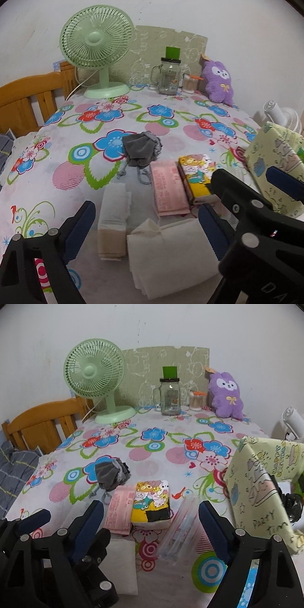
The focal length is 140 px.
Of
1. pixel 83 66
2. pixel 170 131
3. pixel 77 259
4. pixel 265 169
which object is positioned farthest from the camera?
pixel 83 66

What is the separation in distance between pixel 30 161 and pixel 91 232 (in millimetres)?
191

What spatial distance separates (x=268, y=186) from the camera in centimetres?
17.4

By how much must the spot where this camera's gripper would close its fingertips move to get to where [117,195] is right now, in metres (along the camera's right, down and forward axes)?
(-0.036, 0.007, 0.036)

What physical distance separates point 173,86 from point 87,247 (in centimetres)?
51.2

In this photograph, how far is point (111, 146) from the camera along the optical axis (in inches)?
9.76

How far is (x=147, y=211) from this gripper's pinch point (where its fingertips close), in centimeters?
4.5

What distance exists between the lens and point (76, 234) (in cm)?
7.0

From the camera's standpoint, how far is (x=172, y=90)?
485 millimetres

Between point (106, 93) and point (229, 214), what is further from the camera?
point (106, 93)

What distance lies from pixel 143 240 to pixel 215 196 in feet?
0.347

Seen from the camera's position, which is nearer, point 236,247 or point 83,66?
point 236,247

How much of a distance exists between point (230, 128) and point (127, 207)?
1.118ft

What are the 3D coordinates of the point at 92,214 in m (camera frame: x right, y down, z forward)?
(-0.046, 0.049, 0.099)

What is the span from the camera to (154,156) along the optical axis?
216 millimetres

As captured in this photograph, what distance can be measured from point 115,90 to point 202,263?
506mm

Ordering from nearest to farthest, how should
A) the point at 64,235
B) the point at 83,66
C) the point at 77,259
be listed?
the point at 64,235
the point at 77,259
the point at 83,66

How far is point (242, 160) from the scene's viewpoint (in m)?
0.257

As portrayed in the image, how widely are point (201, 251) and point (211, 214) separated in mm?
62

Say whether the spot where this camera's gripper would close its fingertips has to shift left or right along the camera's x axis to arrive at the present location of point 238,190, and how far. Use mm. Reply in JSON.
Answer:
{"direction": "right", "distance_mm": 58}

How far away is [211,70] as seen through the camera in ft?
1.637

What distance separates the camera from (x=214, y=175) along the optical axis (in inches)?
3.80

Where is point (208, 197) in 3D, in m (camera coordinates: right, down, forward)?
(0.070, 0.054, 0.162)

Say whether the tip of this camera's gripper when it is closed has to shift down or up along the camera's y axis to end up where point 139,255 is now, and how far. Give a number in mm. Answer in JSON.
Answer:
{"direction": "down", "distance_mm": 49}

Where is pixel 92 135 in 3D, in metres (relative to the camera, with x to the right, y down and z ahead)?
(-0.120, -0.035, 0.271)

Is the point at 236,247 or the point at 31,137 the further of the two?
the point at 31,137

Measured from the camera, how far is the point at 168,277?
92 millimetres
